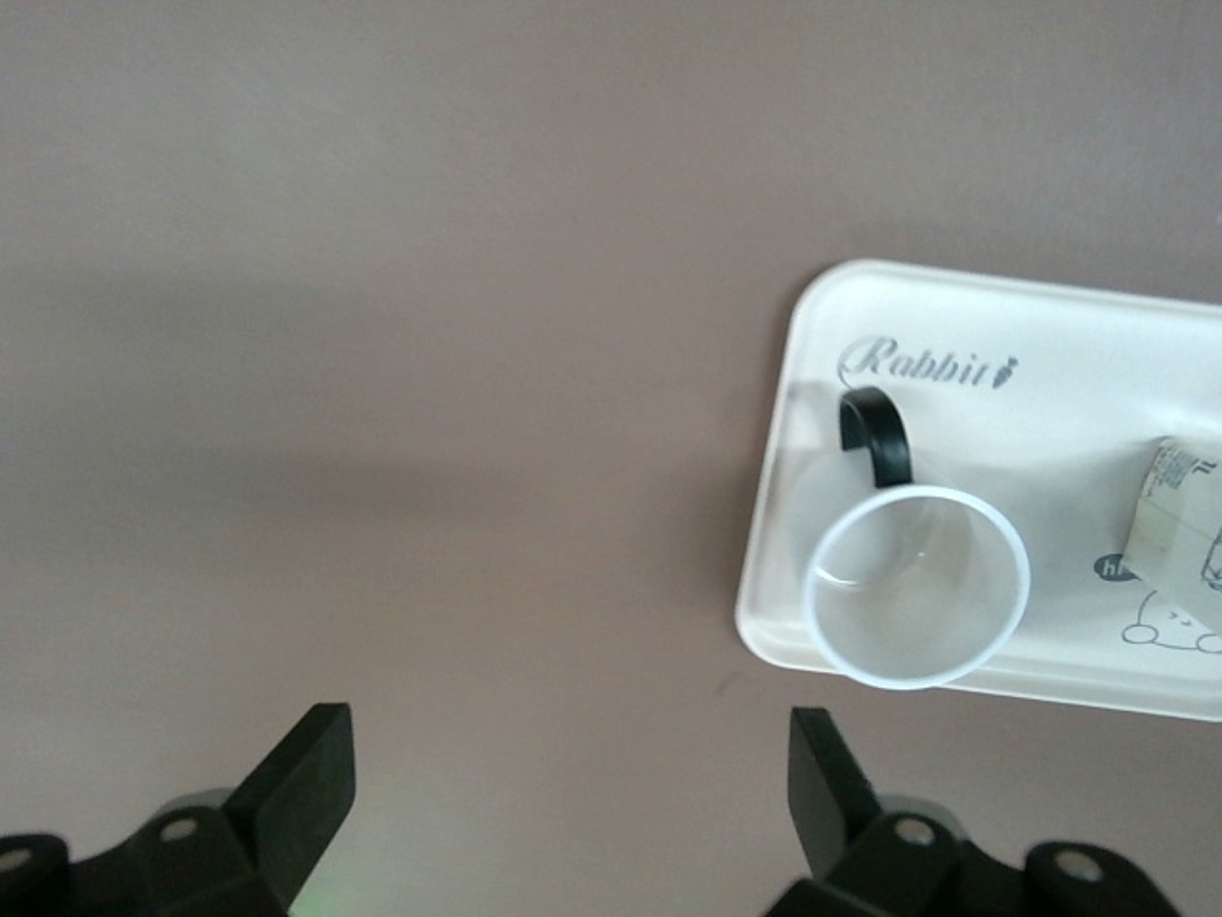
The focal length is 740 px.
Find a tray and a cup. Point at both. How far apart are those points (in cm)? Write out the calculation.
Tray: at (1037, 392), depth ≈ 36.8 cm
Cup: at (913, 568), depth ≈ 39.3 cm
Difference across the image ≈ 10.5 cm
Depth difference = 39.3 - 36.8 = 2.5 cm
Straight-line distance = √(difference across the image² + depth difference²) = √(10.5² + 2.5²) = 10.8 cm
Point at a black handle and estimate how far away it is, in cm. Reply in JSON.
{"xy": [871, 425], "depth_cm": 30.8}
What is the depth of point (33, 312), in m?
0.381
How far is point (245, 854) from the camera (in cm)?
10.1
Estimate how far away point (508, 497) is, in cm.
40.0
